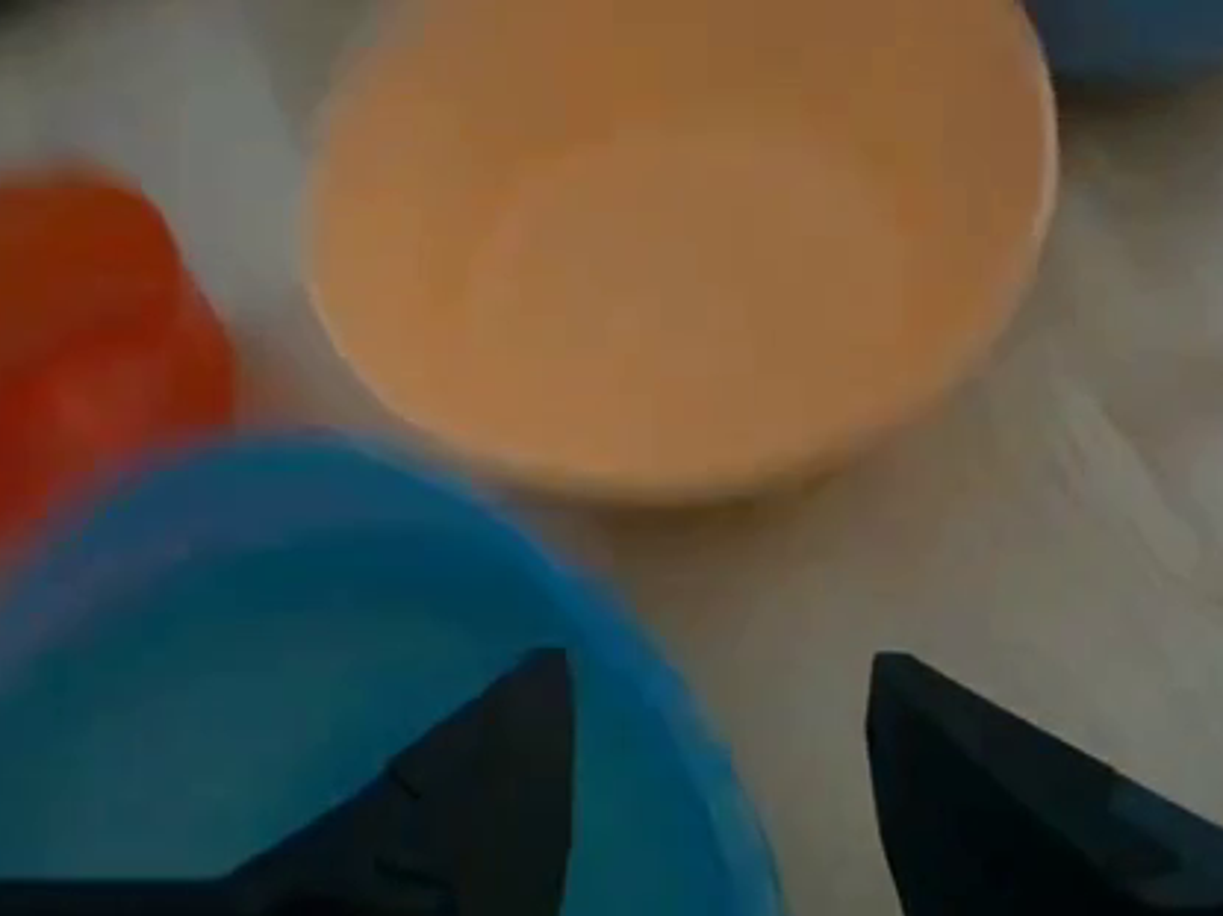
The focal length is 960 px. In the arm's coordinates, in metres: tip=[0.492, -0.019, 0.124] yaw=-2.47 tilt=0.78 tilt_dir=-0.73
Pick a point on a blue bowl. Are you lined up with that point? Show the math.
Blue bowl: pixel (1139, 57)
Going straight down, the gripper lands at: (758, 827)
Error right in the picture ≈ 0.114 m
Error up in the picture ≈ 0.195 m
Picture right, in the arm's axes = (cos(yaw), sin(yaw)) = (cos(-2.47), sin(-2.47)) = (-0.783, -0.622)
Picture up, in the arm's axes = (-sin(yaw), cos(yaw)) = (0.622, -0.783)
Move = error right · picture right + error up · picture up = 0.114 · (-0.783, -0.622) + 0.195 · (0.622, -0.783) = (0.032, -0.224) m
New position = tip + move = (0.492, -0.019) + (0.032, -0.224) = (0.524, -0.243) m
Length of the move = √(0.032² + (-0.224)²) = 0.226 m
Lined up (within 0.02 m)? 0.226 ≥ 0.02, so no
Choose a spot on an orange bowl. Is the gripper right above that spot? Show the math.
Orange bowl: pixel (682, 207)
Going straight down, the gripper lands at: (758, 827)
Error right in the picture ≈ -0.012 m
Error up in the picture ≈ 0.174 m
Picture right, in the arm's axes = (cos(yaw), sin(yaw)) = (cos(-2.47), sin(-2.47)) = (-0.783, -0.622)
Picture up, in the arm's axes = (-sin(yaw), cos(yaw)) = (0.622, -0.783)
Move = error right · picture right + error up · picture up = -0.012 · (-0.783, -0.622) + 0.174 · (0.622, -0.783) = (0.118, -0.129) m
New position = tip + move = (0.492, -0.019) + (0.118, -0.129) = (0.610, -0.148) m
Length of the move = √(0.118² + (-0.129)²) = 0.175 m
Lined up (within 0.02 m)? 0.175 ≥ 0.02, so no
